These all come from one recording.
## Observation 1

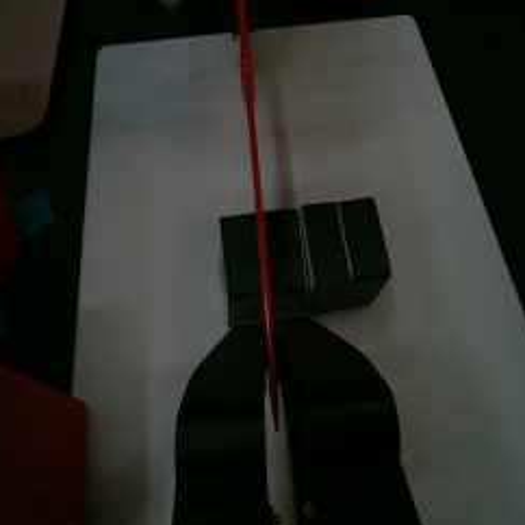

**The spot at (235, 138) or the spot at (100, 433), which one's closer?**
spot at (100, 433)

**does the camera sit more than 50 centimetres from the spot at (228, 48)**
No

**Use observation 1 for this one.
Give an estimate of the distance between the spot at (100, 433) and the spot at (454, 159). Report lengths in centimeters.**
24.5

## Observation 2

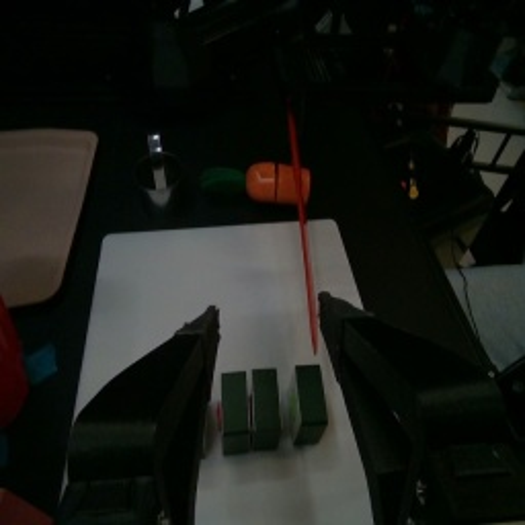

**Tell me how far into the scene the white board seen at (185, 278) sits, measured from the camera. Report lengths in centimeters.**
30.4

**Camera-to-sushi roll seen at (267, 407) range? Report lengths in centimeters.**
21.5

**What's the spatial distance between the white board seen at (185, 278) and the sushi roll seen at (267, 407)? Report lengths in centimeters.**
13.4

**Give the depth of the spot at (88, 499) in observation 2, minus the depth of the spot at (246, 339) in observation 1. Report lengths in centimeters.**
-3.3

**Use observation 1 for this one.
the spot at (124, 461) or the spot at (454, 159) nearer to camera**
spot at (124, 461)

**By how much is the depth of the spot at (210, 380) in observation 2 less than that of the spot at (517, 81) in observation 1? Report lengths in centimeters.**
12.1

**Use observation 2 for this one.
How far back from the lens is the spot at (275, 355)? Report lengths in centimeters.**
26.9

